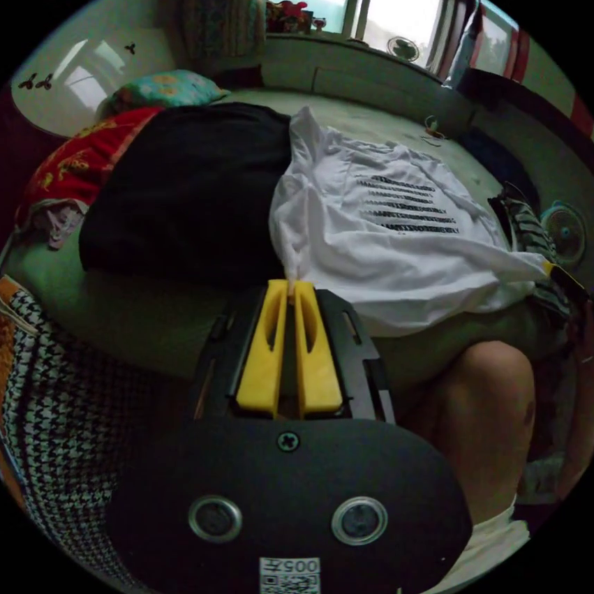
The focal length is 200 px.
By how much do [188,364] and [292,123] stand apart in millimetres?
502

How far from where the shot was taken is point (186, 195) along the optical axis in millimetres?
220

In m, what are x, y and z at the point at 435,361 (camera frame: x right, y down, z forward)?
(0.267, 0.125, 0.311)

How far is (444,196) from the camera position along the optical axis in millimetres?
434

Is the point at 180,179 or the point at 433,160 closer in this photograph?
the point at 180,179

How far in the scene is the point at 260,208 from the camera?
0.26 m

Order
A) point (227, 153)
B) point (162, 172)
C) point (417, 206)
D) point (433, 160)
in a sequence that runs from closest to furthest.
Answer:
point (162, 172)
point (227, 153)
point (417, 206)
point (433, 160)

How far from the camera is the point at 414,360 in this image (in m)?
0.29

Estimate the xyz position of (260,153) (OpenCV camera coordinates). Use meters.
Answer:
(-0.063, -0.251, 0.286)

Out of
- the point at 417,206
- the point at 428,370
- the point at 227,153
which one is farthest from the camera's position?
the point at 417,206

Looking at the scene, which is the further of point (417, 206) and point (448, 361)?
point (417, 206)

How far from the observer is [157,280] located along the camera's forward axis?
0.791 ft

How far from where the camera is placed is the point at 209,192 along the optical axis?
230 mm

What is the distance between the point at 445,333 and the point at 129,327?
54.2 cm

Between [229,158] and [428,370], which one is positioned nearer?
[229,158]

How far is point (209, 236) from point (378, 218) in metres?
0.31

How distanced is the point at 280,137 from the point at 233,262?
299 mm

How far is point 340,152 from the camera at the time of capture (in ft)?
1.39

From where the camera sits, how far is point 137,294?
23.6cm

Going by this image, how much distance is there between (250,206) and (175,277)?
14.1 cm

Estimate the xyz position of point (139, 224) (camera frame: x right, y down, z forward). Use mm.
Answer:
(-207, -94, 197)

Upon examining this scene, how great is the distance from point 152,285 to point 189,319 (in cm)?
7.8

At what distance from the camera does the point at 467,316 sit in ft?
1.01
